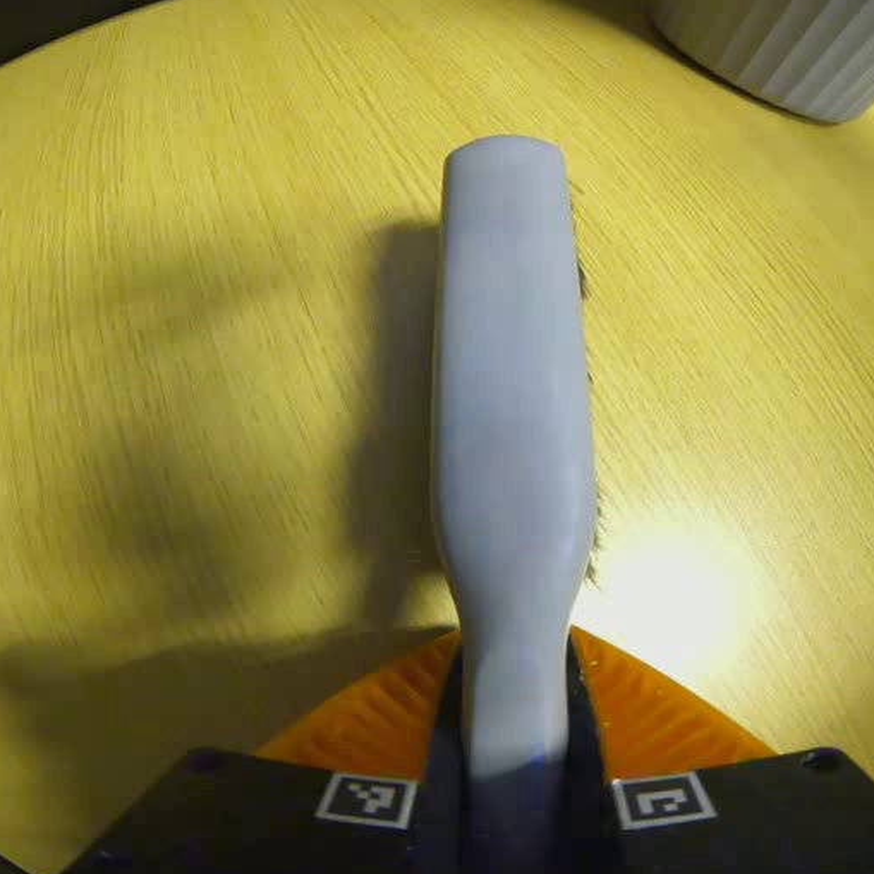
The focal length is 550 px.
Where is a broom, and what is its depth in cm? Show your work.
Location: (510, 366)
Opposite edges: (445, 569), (584, 569)
Span in the image = 584 − 445 = 139 px
Actual span ≈ 3.0 cm
Depth = focal length × actual span / span in the image = 550 × 3.0 / 139 = 11.9 cm
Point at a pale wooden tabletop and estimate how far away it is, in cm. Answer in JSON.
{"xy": [139, 333], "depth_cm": 15.8}
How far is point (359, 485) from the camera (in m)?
0.160
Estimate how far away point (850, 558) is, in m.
0.185
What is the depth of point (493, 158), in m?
0.136
